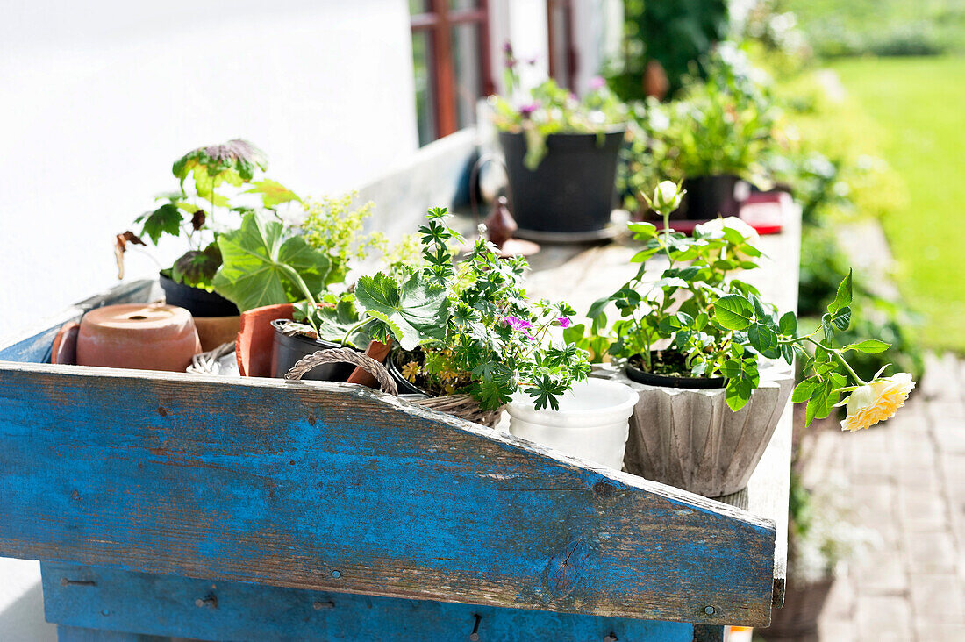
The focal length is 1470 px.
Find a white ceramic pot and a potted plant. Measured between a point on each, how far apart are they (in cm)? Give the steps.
White ceramic pot: pixel (580, 421), depth ≈ 148.6 cm
Potted plant: pixel (721, 358), depth ≈ 159.9 cm
Difference across the image ≈ 17.2 cm
Depth difference = 159.9 − 148.6 = 11.3 cm
Distance = √(difference across the image² + depth difference²) = √(17.2² + 11.3²) = 20.6 cm
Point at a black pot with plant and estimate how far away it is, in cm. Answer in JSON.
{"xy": [560, 153], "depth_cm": 254.6}
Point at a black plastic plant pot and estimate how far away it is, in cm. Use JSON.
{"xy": [563, 181], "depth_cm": 258.5}
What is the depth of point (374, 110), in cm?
281.8
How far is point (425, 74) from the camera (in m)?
3.50
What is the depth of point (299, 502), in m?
1.42
